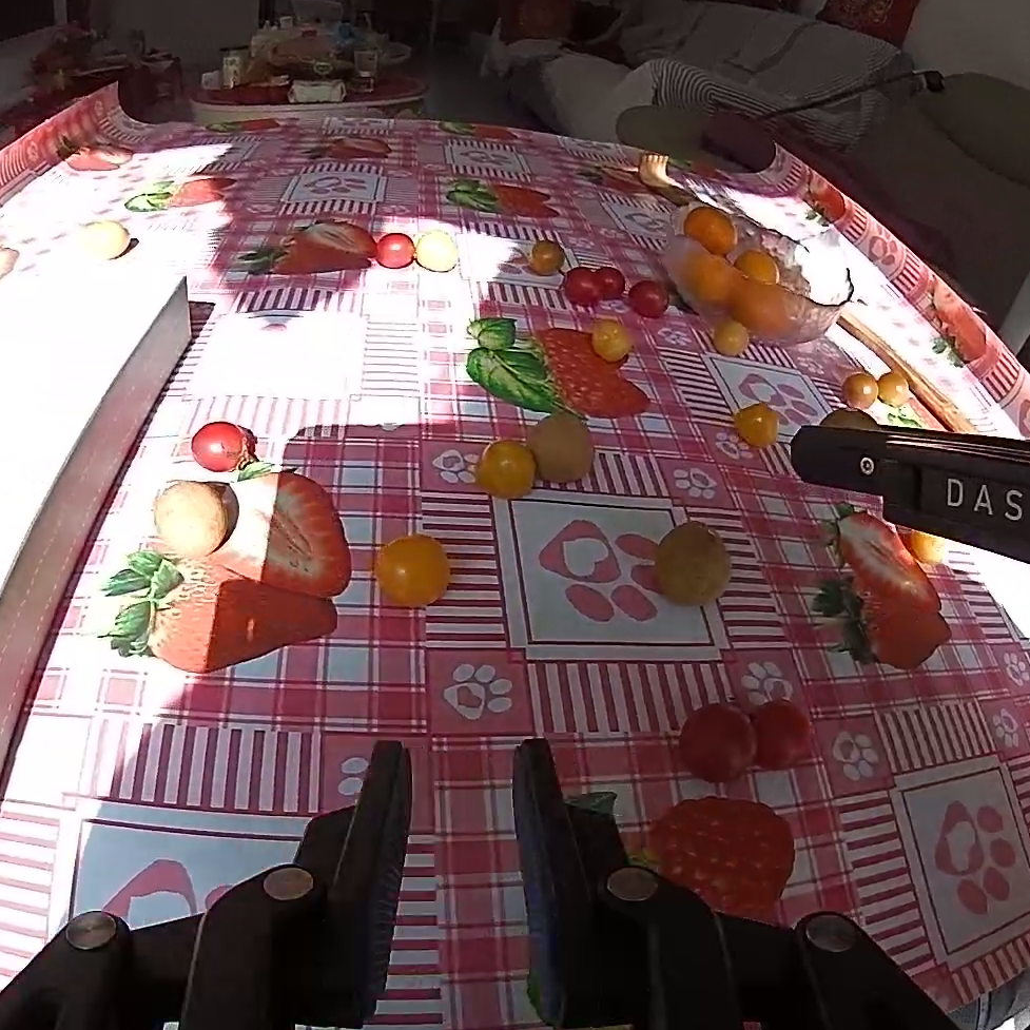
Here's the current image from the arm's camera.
Query: Name the side of the kiwi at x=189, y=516 where the yellow tomato at x=411, y=568 is, right or left.
A: left
B: right
Result: B
Query: If every pixel's x were replaced by width minus x, which side would the kiwi land on, right or left?
A: right
B: left
Result: A
Query: If a robot mixed up left and right and fetched what it thought was the left one of the yellow tomato at x=411, y=568 and the brownish-yellow round fruit at x=693, y=563 in this image, which would it bring, the brownish-yellow round fruit at x=693, y=563 or the yellow tomato at x=411, y=568?
A: the yellow tomato
B: the brownish-yellow round fruit
Result: B
Query: Hit the brownish-yellow round fruit at x=693, y=563 from its left side, as seen in the image: would it move toward the picture's middle?
A: no
B: yes
Result: A
